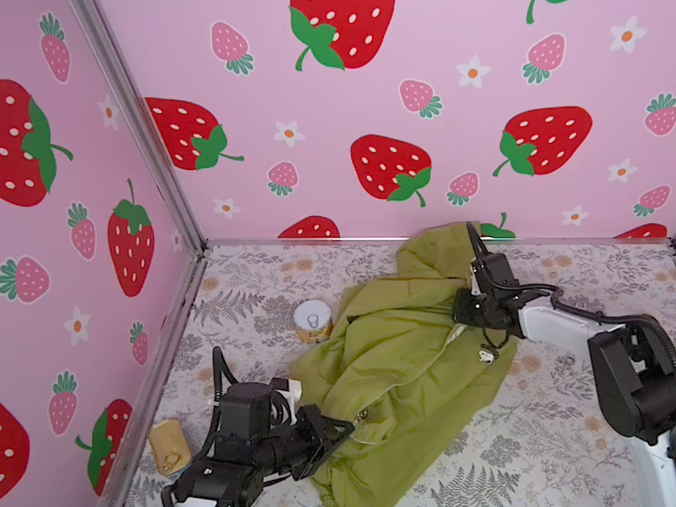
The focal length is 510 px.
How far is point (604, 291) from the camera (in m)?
1.154
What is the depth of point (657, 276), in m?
1.181
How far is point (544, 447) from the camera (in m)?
0.916
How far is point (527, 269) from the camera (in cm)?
119.4
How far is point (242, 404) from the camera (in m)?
0.627
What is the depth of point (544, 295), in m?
0.803
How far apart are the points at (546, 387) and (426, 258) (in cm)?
39.0
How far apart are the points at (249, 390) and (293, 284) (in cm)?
52.5
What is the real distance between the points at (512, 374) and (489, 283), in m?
0.249
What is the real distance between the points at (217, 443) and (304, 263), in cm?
62.8
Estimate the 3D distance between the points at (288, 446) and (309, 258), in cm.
60.2
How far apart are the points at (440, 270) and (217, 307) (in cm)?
49.9
